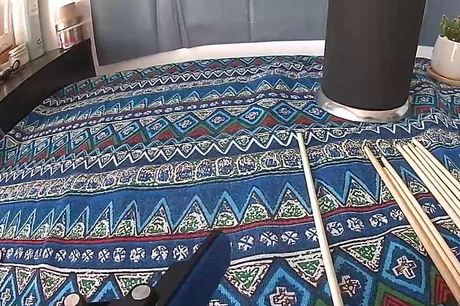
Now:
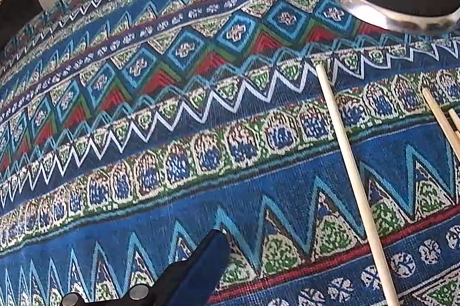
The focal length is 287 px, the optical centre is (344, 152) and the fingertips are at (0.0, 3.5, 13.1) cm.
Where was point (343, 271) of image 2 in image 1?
[293, 228]
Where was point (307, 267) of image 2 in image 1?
[271, 221]
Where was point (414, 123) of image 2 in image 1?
[354, 161]
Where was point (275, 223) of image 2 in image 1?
[257, 199]
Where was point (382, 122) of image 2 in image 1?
[333, 160]
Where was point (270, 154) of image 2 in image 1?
[261, 169]
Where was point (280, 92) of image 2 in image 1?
[274, 145]
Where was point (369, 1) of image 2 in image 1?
[340, 103]
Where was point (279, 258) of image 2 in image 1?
[254, 215]
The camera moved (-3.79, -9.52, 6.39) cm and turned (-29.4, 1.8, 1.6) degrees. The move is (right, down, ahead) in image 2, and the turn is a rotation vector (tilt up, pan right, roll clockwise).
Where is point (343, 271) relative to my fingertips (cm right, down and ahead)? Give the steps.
In image 1: (293, 228)
Lens distortion: small
Corrected for the turn = (293, 228) rotated by (29.4, -1.8, -1.6) degrees = (284, 79)
Disparity in y = 79 − 271 = -192 px
Pixels from centre = 79 − 152 = -73 px
Depth = (focal length × move down − pixels from centre × move ahead) ÷ disparity = (287 × (-9.52) − (-73) × 6.39) ÷ (-192) = (-2732.24 − (-466.47)) ÷ (-192) = -2265.77 ÷ (-192) = 11.8 cm
Right of the camera ≈ 0.0 cm
Down from the camera ≈ 5.2 cm
From the fingertips = (right, down, depth) − fingertips = (0.0, 5.2, 11.8) − (0.0, 3.5, 13.1) = (0.0, 1.7, -1.3) cm
Would closing now pinch that exact spot? maybe
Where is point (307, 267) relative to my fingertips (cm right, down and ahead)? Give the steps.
In image 1: (271, 221)
Lens distortion: small
Corrected for the turn = (271, 221) rotated by (29.4, -1.8, -1.6) degrees = (260, 73)
Disparity in y = 73 − 267 = -194 px
Pixels from centre = 73 − 152 = -79 px
Depth = (focal length × move down − pixels from centre × move ahead) ÷ disparity = (287 × (-9.52) − (-79) × 6.39) ÷ (-194) = (-2732.24 − (-504.81)) ÷ (-194) = -2227.43 ÷ (-194) = 11.5 cm
Right of the camera ≈ -1.6 cm
Down from the camera ≈ 4.9 cm
From the fingertips = (right, down, depth) − fingertips = (-1.6, 4.9, 11.5) − (0.0, 3.5, 13.1) = (-1.6, 1.4, -1.6) cm
Would closing now pinch that exact spot? yes
